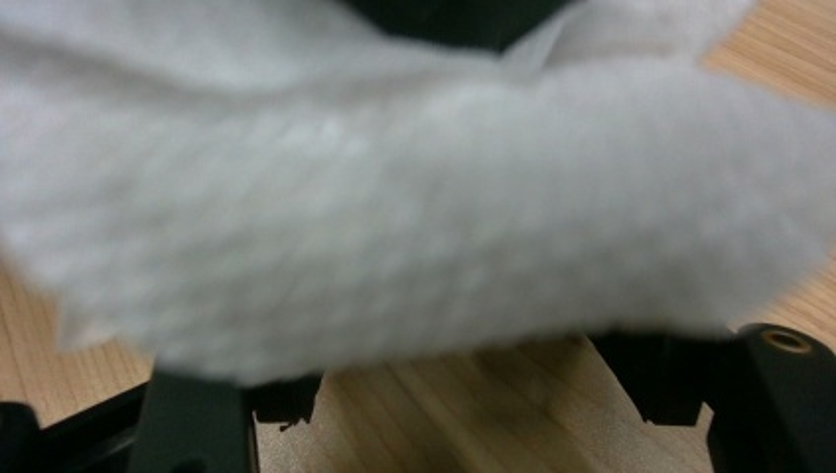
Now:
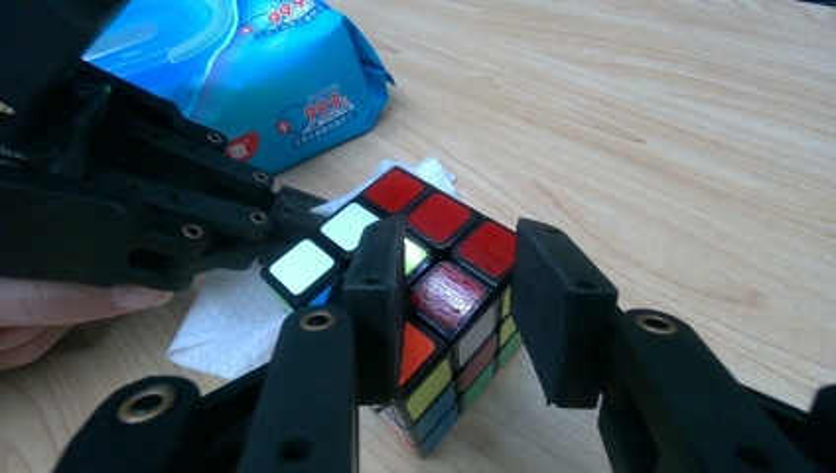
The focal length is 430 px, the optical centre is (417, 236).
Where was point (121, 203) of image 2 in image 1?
moved
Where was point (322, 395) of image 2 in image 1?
on the gripper
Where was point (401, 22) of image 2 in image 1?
out of view
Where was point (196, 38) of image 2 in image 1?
out of view
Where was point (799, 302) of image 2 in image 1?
out of view
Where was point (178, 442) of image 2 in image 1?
on the gripper
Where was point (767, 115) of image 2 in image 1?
out of view
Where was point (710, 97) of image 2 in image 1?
out of view
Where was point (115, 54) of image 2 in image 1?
out of view
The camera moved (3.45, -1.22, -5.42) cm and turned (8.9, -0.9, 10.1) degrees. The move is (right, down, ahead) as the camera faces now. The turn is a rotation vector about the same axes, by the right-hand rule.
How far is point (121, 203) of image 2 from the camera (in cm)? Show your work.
Same point in image 1: it moved, so can't triangulate
Depth by eye ≈ 10.1 cm
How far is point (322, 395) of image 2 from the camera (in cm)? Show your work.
Same point in image 1: it moves with the camera, so can't triangulate
Depth by eye ≈ 5.4 cm
